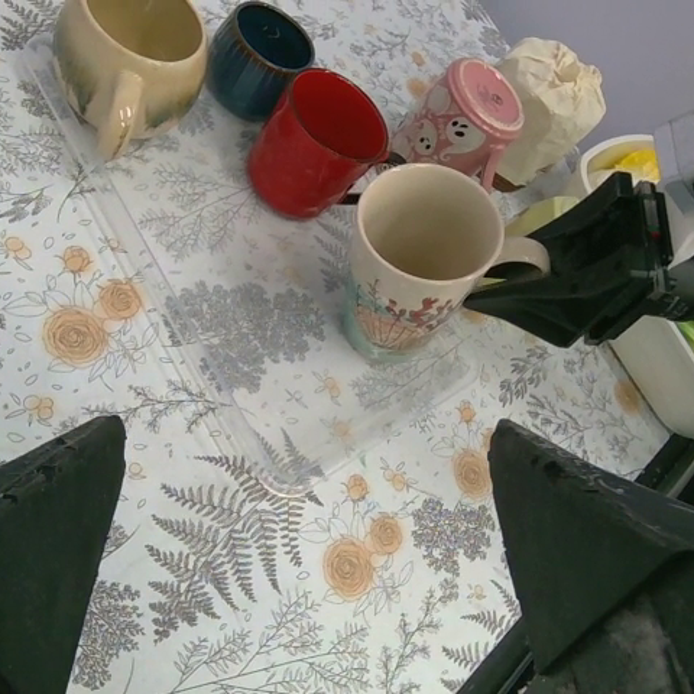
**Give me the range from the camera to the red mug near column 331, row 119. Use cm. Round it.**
Estimated at 51 centimeters.

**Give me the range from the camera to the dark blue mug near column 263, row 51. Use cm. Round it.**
Estimated at 53 centimeters.

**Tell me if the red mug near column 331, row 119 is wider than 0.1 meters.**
no

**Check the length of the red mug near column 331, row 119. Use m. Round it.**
It's 0.12 meters long.

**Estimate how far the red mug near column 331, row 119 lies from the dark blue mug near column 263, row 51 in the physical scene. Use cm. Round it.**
9 centimeters

